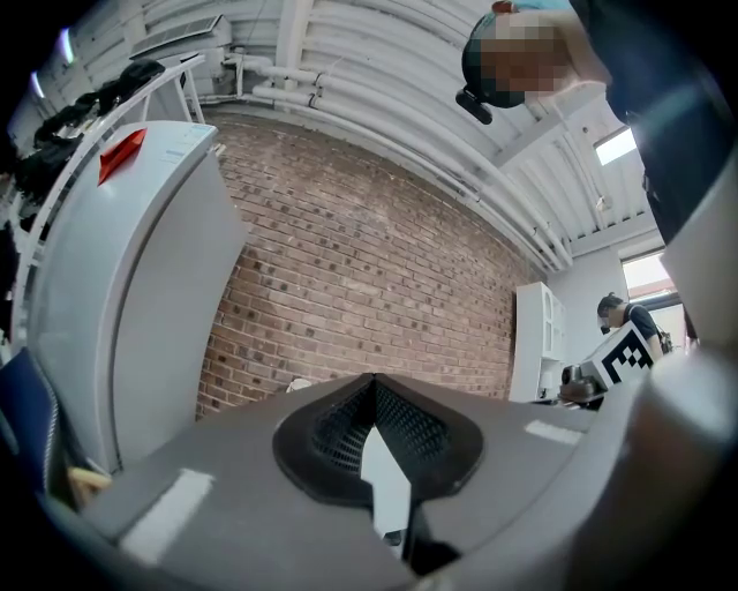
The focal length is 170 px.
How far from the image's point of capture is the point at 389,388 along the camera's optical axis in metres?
0.090

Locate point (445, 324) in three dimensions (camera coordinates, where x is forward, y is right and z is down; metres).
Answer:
(1.065, 0.489, 0.209)

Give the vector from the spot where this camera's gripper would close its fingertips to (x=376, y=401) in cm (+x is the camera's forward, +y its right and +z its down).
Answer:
(-1.0, -0.4, 1.5)

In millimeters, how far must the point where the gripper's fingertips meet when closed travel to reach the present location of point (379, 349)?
816

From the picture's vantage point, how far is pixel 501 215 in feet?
4.488

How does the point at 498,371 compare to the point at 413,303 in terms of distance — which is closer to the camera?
the point at 413,303

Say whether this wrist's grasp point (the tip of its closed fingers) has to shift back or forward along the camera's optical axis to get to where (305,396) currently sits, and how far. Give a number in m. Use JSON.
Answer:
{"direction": "back", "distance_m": 0.032}

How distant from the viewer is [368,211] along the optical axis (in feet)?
3.332

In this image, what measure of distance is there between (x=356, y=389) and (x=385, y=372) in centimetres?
87.4

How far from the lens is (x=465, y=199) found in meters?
1.377

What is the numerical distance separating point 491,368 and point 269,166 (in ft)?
6.976

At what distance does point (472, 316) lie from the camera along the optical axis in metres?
1.168

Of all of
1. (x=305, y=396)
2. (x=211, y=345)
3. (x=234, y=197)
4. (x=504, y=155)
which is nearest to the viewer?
(x=305, y=396)

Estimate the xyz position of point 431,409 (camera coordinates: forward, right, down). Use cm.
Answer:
(6.5, 2.7, 5.0)

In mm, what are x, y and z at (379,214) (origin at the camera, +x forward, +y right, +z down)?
(1042, 64, -493)

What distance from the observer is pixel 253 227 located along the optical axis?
2.518 ft

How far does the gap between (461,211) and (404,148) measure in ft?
2.425

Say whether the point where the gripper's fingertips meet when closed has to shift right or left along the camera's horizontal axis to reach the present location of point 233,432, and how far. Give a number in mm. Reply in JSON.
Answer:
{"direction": "left", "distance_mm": 58}

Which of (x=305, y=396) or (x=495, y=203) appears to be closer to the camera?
(x=305, y=396)

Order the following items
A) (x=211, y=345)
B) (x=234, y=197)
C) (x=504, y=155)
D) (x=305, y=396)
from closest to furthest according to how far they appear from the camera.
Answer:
1. (x=305, y=396)
2. (x=211, y=345)
3. (x=234, y=197)
4. (x=504, y=155)

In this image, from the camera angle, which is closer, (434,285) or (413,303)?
(413,303)

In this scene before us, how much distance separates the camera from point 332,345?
2.658 ft

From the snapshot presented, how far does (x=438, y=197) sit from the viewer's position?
4.224 ft

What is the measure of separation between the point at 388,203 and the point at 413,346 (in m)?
0.916

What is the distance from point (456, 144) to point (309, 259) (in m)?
1.186

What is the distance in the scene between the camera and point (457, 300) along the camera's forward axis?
1.139 m

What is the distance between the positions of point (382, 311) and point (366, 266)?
0.259 meters
